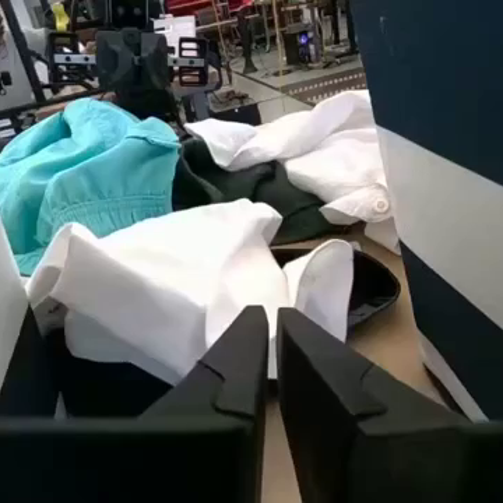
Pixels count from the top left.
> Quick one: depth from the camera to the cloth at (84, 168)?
around 0.365 meters
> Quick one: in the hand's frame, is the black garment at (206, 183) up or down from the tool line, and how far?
0.045 meters down
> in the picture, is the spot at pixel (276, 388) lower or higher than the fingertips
lower
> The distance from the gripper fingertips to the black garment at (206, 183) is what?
around 0.382 meters
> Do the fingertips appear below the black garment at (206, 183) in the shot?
yes
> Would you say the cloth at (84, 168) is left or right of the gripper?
left
